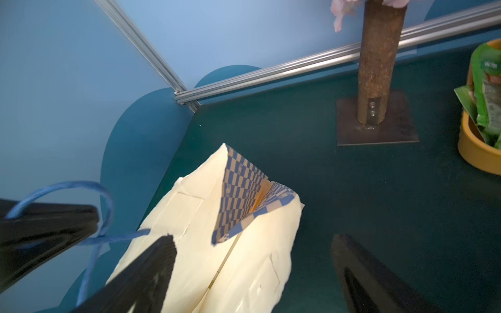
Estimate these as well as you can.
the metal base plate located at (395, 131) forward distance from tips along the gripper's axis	28.4 cm
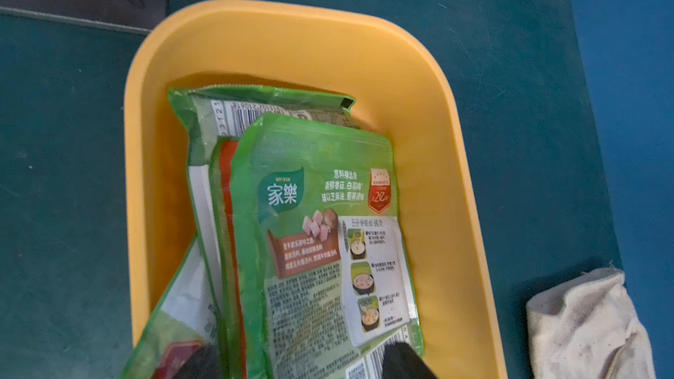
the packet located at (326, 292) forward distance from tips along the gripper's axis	4.4 cm
